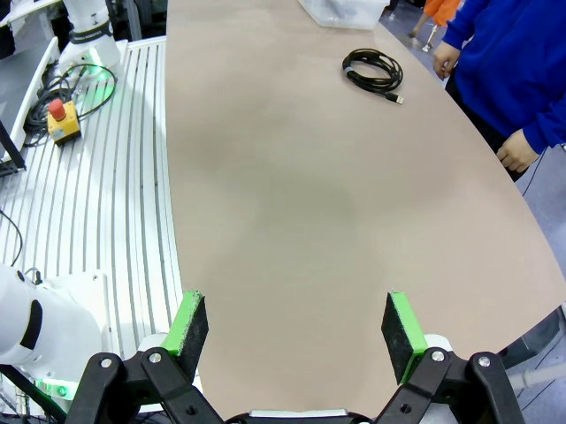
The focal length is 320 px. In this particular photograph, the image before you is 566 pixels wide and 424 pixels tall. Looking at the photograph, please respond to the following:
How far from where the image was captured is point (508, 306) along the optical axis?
14.77 inches

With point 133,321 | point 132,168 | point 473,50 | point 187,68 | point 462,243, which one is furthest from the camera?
point 473,50

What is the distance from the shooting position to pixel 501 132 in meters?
0.69

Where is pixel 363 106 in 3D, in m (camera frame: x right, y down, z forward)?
(0.146, -0.211, 0.551)

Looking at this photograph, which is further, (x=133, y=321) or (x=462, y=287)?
(x=133, y=321)

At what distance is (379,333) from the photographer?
34.6cm

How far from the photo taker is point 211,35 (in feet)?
2.11

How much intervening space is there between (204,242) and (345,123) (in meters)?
0.31

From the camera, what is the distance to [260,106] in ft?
1.71

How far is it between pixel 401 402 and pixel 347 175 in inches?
16.17

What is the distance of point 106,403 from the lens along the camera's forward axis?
0.235 feet

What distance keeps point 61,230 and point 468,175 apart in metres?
0.77

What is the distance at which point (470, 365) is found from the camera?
83 millimetres

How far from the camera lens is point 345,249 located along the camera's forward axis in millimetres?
399

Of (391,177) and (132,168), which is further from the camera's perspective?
(132,168)

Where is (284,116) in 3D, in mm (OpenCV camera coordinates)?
(-1, -174, 513)

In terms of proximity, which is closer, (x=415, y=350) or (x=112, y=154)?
(x=415, y=350)

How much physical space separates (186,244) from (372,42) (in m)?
0.67

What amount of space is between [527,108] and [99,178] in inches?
40.00

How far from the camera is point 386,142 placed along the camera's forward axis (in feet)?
1.67

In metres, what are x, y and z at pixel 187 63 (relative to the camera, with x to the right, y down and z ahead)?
(-0.199, -0.322, 0.577)

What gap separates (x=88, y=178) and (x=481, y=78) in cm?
99.1

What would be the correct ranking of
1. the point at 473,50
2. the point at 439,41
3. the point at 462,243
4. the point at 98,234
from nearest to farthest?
1. the point at 462,243
2. the point at 98,234
3. the point at 473,50
4. the point at 439,41
